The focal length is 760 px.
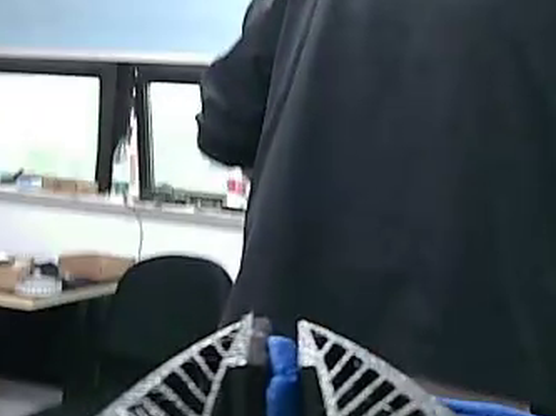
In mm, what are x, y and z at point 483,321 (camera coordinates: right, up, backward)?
(194, -107, -710)

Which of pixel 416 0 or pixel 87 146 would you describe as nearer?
pixel 416 0

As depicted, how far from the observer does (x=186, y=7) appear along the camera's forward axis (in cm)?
218.5

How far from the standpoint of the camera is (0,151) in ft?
8.165

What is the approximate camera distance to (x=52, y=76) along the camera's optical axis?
2.426 meters

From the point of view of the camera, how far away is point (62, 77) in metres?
2.416

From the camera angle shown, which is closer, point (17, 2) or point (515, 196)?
point (515, 196)

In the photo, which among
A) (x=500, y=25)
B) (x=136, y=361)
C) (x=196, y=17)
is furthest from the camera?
(x=196, y=17)

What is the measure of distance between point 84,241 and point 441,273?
5.802ft

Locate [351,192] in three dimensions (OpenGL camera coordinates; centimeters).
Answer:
(7.3, 1.5, -75.1)

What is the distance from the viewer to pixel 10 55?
2.447 metres

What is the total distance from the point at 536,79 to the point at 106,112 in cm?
180.2

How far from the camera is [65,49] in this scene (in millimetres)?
2338

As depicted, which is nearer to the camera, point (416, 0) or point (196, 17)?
point (416, 0)

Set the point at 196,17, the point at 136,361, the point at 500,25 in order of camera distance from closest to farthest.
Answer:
the point at 500,25, the point at 136,361, the point at 196,17

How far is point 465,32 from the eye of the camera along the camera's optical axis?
0.710 meters

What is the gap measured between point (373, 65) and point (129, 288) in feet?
4.248

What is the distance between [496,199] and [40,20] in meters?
1.994

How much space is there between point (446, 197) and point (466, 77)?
0.115 meters

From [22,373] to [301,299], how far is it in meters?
1.616

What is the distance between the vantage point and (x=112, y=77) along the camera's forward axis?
231.8cm

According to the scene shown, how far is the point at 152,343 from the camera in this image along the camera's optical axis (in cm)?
184.4

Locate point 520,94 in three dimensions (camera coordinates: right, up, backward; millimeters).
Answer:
(229, 108, -711)
